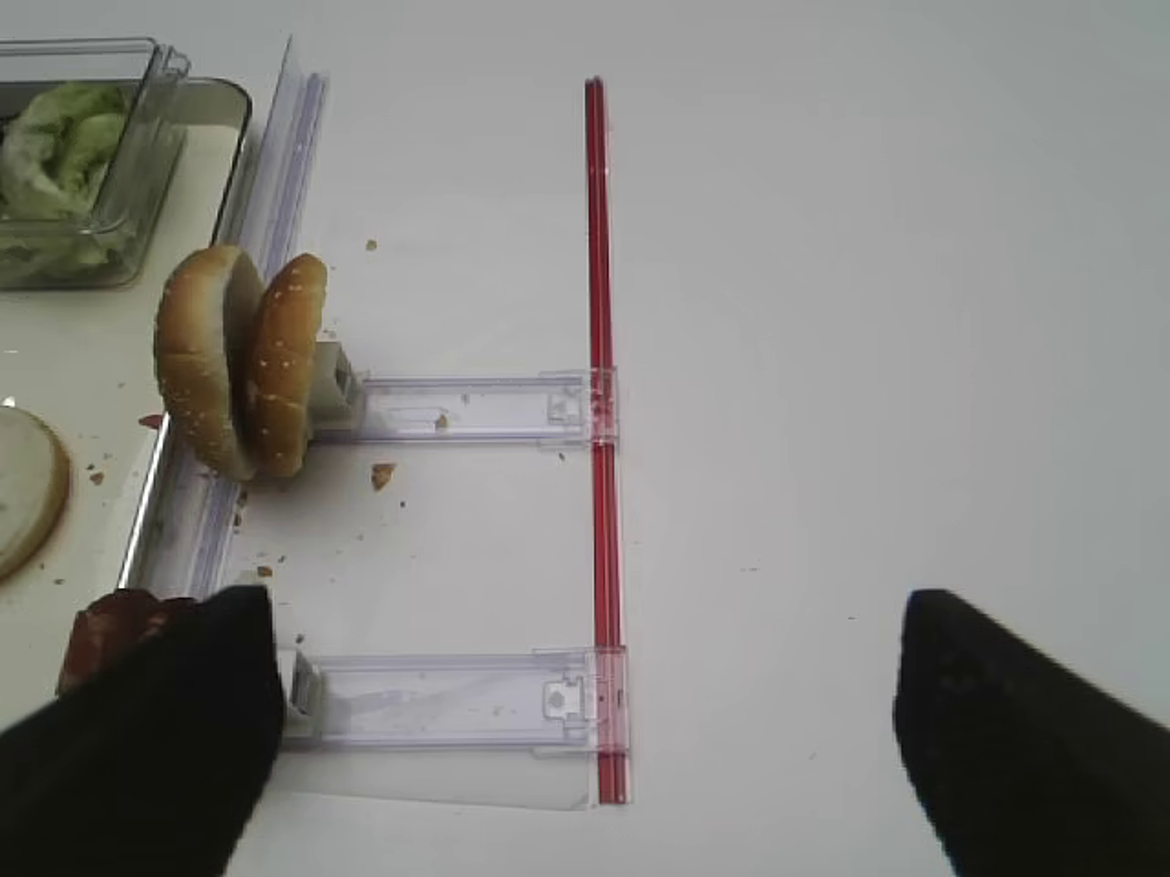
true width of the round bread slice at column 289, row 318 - 2.4 cm.
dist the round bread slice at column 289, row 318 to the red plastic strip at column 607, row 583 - 16.2 cm.
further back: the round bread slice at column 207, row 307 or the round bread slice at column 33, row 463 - The round bread slice at column 33, row 463.
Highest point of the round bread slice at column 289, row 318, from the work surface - 8.9 cm.
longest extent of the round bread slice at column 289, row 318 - 8.4 cm.
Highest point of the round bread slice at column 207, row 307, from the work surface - 9.8 cm.
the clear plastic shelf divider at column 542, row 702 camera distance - 34.1 cm.
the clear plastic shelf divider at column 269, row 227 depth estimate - 46.8 cm.
